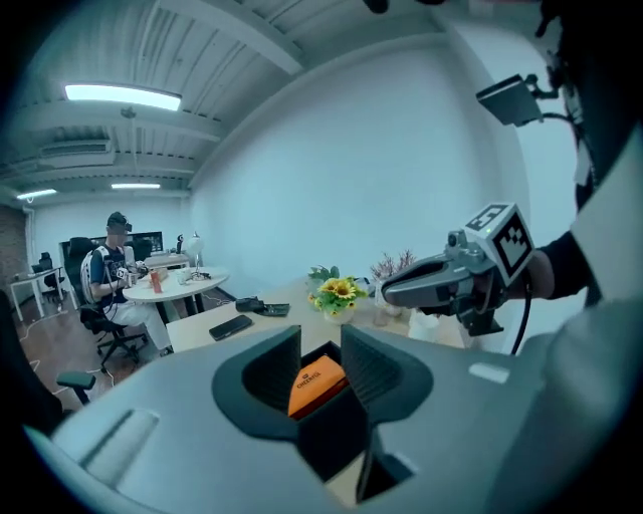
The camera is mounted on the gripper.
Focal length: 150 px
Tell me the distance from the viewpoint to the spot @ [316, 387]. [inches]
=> 9.1
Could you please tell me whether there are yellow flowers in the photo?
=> Yes, there are.
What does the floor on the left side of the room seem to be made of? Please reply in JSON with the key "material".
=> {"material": "wood or wood-look planks"}
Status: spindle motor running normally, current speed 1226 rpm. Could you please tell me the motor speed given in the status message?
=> The spindle motor is running at 1226 rpm.
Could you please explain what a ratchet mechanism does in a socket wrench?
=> It lets the handle swing back freely while turning the fastener in only one direction.
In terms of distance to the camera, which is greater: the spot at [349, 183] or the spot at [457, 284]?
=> spot at [349, 183]
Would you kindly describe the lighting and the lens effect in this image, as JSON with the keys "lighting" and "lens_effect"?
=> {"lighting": "bright indoor lighting with a cool tint", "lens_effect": "wide-angle fisheye distortion with dark corners"}
